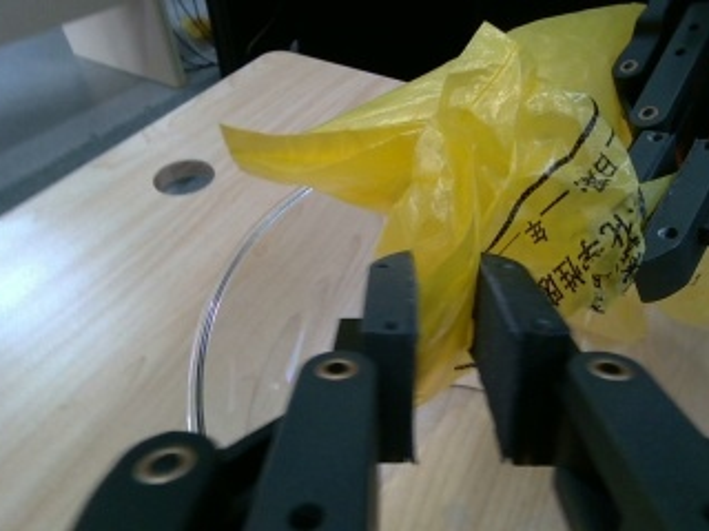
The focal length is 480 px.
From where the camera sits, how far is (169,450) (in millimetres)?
61

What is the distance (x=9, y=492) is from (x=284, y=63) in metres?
0.48

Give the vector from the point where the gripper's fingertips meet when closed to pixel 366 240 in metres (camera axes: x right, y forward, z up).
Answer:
(-0.011, 0.252, 0.027)

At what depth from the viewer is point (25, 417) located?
27.6 cm

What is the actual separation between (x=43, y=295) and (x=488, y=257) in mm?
334

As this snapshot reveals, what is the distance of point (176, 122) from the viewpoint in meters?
0.48

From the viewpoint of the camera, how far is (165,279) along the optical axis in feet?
1.12

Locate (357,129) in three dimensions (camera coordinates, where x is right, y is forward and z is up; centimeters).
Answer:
(0.1, 11.5, 3.2)

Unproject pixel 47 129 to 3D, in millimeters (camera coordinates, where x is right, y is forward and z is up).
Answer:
(-1013, 1695, 454)

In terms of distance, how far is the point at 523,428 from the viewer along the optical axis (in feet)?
0.24

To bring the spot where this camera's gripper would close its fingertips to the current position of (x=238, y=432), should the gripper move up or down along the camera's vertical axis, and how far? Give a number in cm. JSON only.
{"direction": "down", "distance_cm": 8.2}

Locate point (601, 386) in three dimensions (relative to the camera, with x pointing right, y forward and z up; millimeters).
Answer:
(33, 62, -16)

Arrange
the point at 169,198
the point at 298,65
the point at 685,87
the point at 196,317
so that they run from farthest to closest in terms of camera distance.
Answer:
1. the point at 298,65
2. the point at 169,198
3. the point at 196,317
4. the point at 685,87

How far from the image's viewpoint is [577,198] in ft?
0.30

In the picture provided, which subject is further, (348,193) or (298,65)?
(298,65)

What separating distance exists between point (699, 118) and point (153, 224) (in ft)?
1.16

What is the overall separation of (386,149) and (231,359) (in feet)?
0.71

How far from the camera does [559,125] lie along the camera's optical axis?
9.2cm

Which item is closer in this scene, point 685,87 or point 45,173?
point 685,87

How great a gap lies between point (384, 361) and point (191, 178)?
385mm

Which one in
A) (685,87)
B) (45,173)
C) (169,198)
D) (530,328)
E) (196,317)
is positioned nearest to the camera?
(530,328)

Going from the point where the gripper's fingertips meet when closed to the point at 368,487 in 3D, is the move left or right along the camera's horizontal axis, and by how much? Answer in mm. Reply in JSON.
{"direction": "left", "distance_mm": 19}

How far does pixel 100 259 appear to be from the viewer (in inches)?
14.04

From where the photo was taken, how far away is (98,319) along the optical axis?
319mm

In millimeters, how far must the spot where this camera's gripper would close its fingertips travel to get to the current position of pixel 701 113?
103

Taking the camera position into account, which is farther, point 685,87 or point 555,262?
point 685,87

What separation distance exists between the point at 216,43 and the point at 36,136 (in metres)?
0.69
